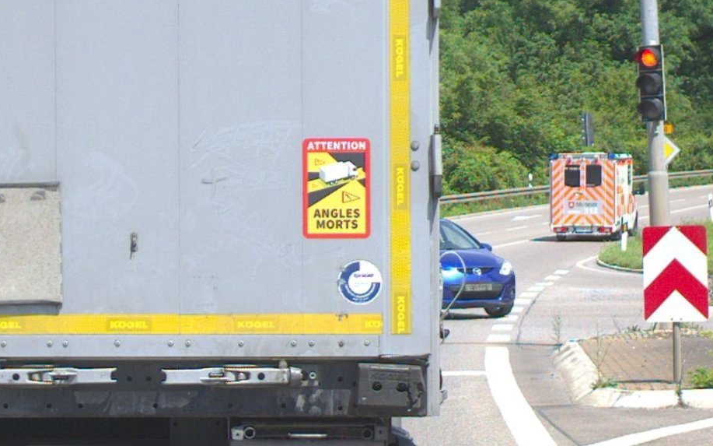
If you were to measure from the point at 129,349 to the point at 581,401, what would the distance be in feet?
48.9

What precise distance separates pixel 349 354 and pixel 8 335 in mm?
854

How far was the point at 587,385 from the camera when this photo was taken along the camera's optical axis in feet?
76.1

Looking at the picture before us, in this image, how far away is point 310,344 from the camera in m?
6.64

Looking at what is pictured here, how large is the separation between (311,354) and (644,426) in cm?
1238

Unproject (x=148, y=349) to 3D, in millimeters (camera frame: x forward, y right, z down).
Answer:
(6658, -521, 315)

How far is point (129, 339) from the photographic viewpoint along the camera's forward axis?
21.9 feet

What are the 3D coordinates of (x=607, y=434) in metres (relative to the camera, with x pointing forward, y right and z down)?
(18.30, 1.72, 1.44)

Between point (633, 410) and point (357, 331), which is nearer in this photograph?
point (357, 331)

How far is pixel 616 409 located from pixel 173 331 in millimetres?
14142

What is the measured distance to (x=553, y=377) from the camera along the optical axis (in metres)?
24.5

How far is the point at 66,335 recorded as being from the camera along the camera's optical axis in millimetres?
6630

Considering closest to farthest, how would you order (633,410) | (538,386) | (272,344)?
(272,344) < (633,410) < (538,386)

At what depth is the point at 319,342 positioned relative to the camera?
6.66 metres

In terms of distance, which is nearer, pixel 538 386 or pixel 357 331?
pixel 357 331

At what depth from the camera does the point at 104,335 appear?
663 centimetres

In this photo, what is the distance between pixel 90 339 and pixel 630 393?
46.8 feet

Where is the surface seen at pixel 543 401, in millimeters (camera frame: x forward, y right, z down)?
(21396, 1494, 1419)

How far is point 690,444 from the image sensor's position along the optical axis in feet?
57.9

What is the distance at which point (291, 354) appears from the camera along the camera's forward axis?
264 inches

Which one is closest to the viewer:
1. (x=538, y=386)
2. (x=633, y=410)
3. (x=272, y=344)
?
(x=272, y=344)

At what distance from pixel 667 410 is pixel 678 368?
2.89m

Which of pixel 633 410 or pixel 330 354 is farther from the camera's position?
pixel 633 410
